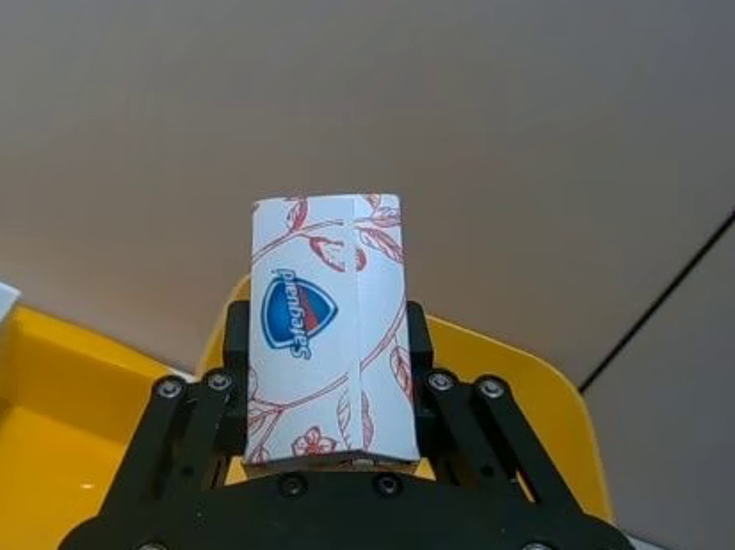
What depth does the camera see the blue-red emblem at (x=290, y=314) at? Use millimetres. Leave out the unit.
150
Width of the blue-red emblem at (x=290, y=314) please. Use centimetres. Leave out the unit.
1.4
